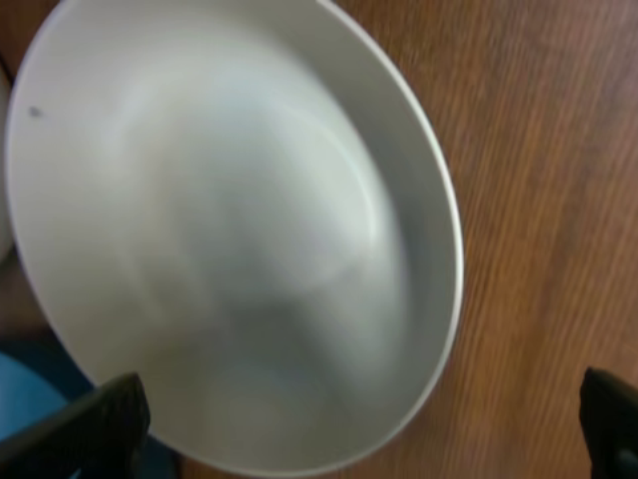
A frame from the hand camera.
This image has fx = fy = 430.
From the camera's point of view, is point <201, 121> or point <544, 417> farther away? -> Point <201, 121>
From the camera's point of view, is point <11, 36> or point <545, 25> farther away? -> Point <11, 36>
From the camera's point of view, is point <620, 131> or point <529, 293> farther away? -> Point <529, 293>
Estimate depth: point <549, 229>. (Unit: cm) -> Around 15.7 centimetres
I need the actual distance from point <620, 131> to point <11, 36>, not the on-screen one. (Unit: cm) -> Around 29.7 centimetres
